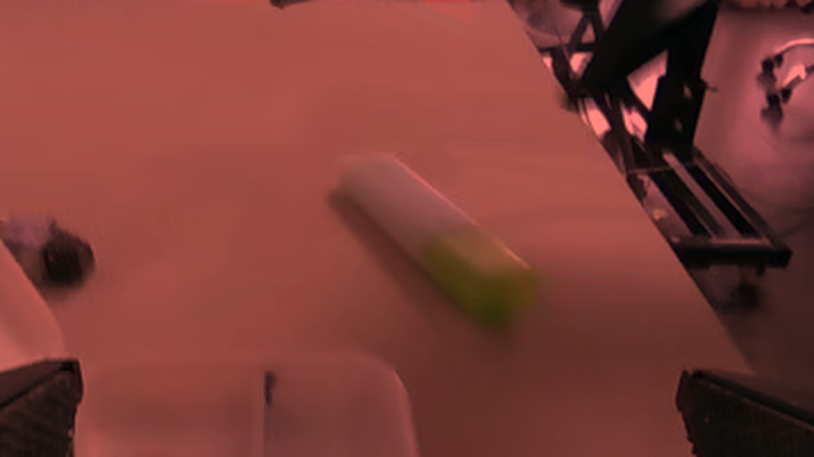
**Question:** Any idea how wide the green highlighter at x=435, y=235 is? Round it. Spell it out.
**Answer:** One inch

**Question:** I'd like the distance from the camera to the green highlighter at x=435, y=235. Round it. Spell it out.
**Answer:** Twelve inches

